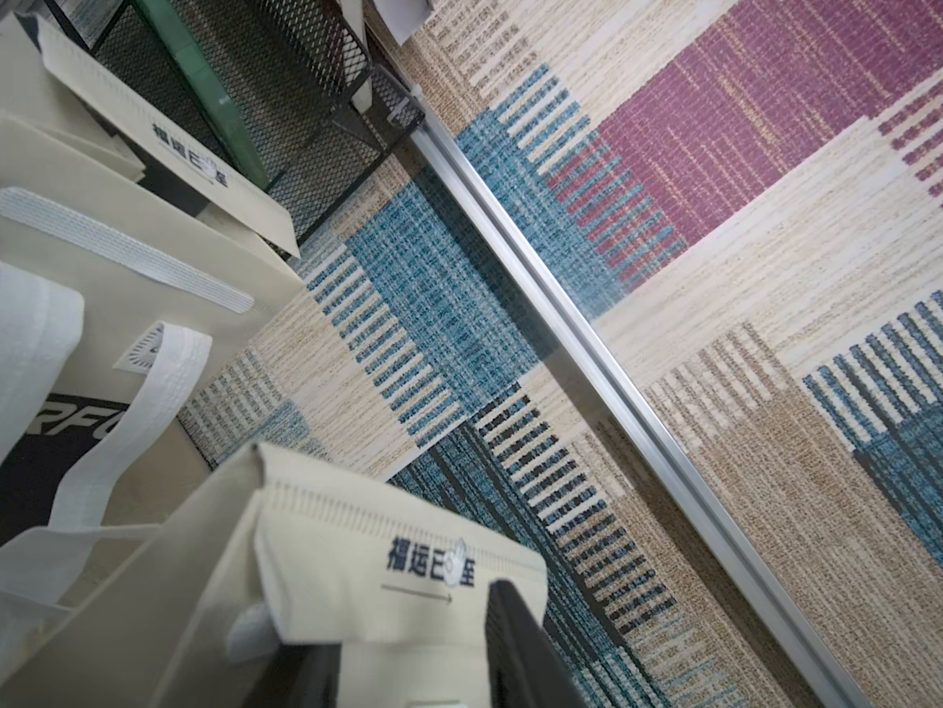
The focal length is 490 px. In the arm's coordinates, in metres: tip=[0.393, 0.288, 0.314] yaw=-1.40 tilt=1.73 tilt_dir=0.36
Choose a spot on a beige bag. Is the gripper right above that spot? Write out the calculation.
Beige bag: pixel (299, 547)
Spot straight below the gripper: (417, 617)
Gap right in the picture ≈ -0.031 m
Gap up in the picture ≈ -0.017 m (measured in the arm's xy plane; from this camera angle, the point appears above the landing spot)
Picture right, in the arm's axes = (cos(yaw), sin(yaw)) = (cos(-1.40), sin(-1.40)) = (0.170, -0.985)
Picture up, in the arm's axes = (-sin(yaw), cos(yaw)) = (0.985, 0.170)
Move = gap right * picture right + gap up * picture up = -0.031 * (0.170, -0.985) + (-0.017) * (0.985, 0.170) = (-0.022, 0.028) m
Target = tip + move = (0.393, 0.288) + (-0.022, 0.028) = (0.371, 0.316) m
Distance to move = sqrt((-0.022)^2 + 0.028^2) = 0.036 m
Lined up (within 0.02 m)? 0.036 >= 0.02, so no
